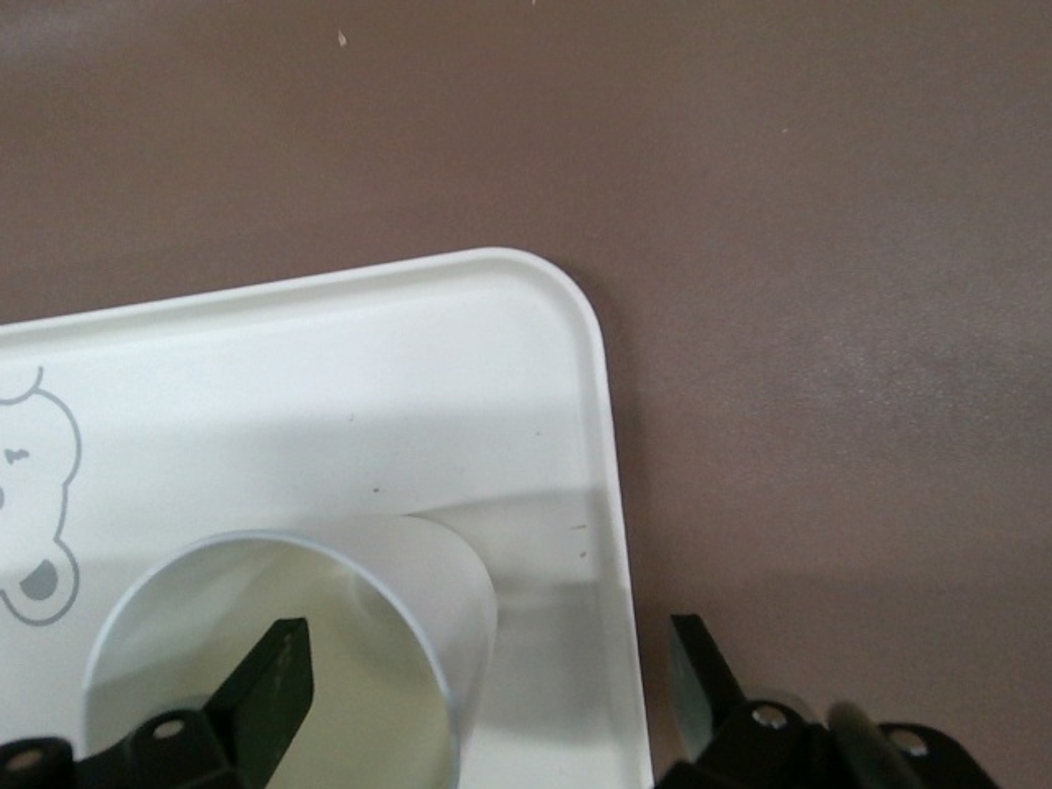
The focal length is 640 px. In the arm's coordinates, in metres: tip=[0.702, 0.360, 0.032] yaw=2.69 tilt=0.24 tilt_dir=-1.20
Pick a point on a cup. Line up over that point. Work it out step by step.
Cup: at (392, 592)
Where the gripper would land: (488, 628)
Gap right in the picture ≈ -0.011 m
Gap up in the picture ≈ 0.018 m
Picture right, in the arm's axes = (cos(yaw), sin(yaw)) = (cos(2.69), sin(2.69)) = (-0.900, 0.436)
Picture up, in the arm's axes = (-sin(yaw), cos(yaw)) = (-0.436, -0.900)
Move = gap right × picture right + gap up × picture up = -0.011 × (-0.900, 0.436) + 0.018 × (-0.436, -0.900) = (0.002, -0.021) m
Goal = tip + move = (0.702, 0.360) + (0.002, -0.021) = (0.704, 0.339) m
Distance to move = √(0.002² + (-0.021)²) = 0.021 m
Lined up before moving (within 0.02 m)? 0.021 ≥ 0.02, so no
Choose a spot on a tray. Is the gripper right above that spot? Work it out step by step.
Tray: at (433, 387)
Where the gripper would land: (488, 628)
Gap right in the picture ≈ -0.024 m
Gap up in the picture ≈ 0.064 m
Picture right, in the arm's axes = (cos(yaw), sin(yaw)) = (cos(2.69), sin(2.69)) = (-0.900, 0.436)
Picture up, in the arm's axes = (-sin(yaw), cos(yaw)) = (-0.436, -0.900)
Move = gap right × picture right + gap up × picture up = -0.024 × (-0.900, 0.436) + 0.064 × (-0.436, -0.900) = (-0.006, -0.068) m
Goal = tip + move = (0.702, 0.360) + (-0.006, -0.068) = (0.696, 0.292) m
Distance to move = √((-0.006)² + (-0.068)²) = 0.068 m
Lined up (within 0.02 m)? 0.068 ≥ 0.02, so no
